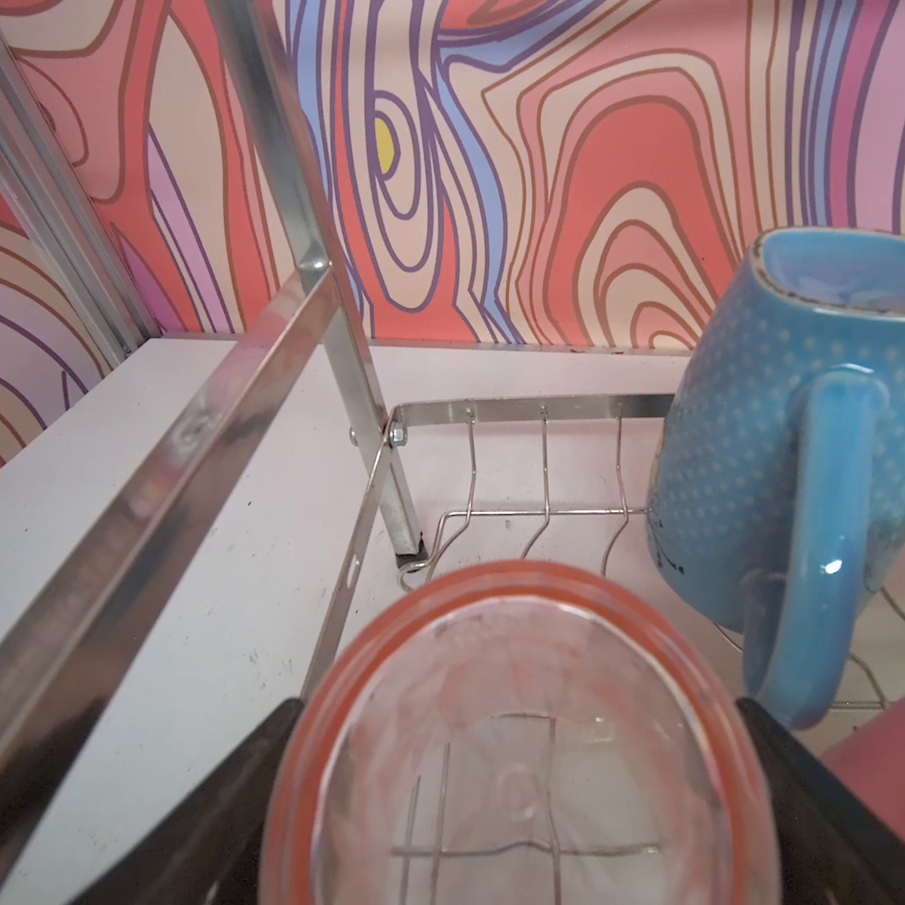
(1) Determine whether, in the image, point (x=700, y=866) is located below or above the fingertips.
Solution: In the image, point (x=700, y=866) is below the fingertips.
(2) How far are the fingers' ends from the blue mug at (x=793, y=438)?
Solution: About 10.0 cm straight-line.
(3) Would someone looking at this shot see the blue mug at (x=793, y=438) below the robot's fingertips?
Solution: No.
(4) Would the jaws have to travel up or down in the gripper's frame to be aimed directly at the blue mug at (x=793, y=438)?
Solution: Move up.
